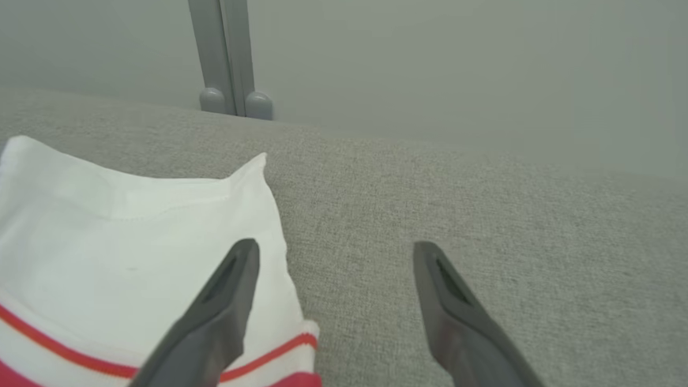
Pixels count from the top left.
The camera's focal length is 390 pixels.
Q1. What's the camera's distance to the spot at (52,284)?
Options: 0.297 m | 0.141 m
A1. 0.141 m

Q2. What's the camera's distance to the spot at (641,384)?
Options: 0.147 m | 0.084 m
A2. 0.147 m

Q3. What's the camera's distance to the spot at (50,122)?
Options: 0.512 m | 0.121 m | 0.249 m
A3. 0.249 m

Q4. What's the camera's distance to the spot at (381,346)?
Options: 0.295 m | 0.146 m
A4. 0.146 m

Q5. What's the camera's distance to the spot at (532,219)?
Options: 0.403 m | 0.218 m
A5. 0.218 m

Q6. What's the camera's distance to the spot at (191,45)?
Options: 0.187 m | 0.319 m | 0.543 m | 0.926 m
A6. 0.543 m

